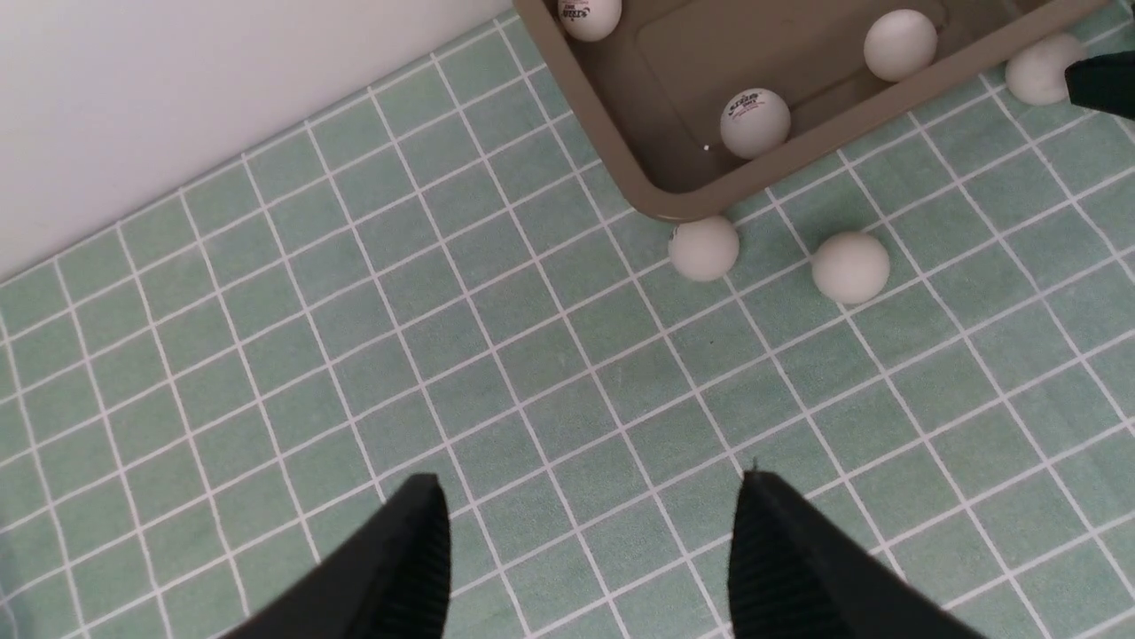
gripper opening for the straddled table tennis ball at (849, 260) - 4.0cm
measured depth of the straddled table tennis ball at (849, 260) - 43.0cm
